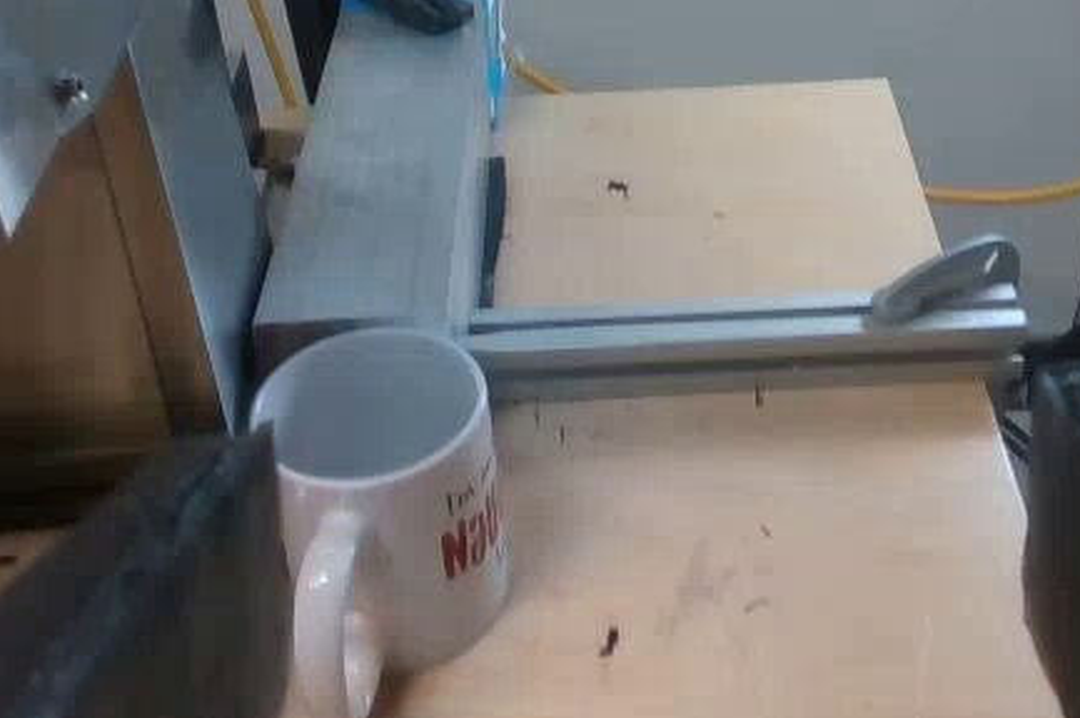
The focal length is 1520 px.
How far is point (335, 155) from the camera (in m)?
0.691
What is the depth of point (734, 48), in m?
1.437
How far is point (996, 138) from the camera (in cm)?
148.5
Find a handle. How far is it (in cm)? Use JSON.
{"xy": [335, 649], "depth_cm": 47.8}
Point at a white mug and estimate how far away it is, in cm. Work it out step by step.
Pixel: (397, 547)
Edges: (356, 331), (414, 668)
Span in the image = sqrt((414 - 356)**2 + (668 - 331)**2) = 342 px
Actual span ~ 12.0 cm
Depth = focal length * actual span / span in the image = 1520 * 12.0 / 342 = 53.3 cm
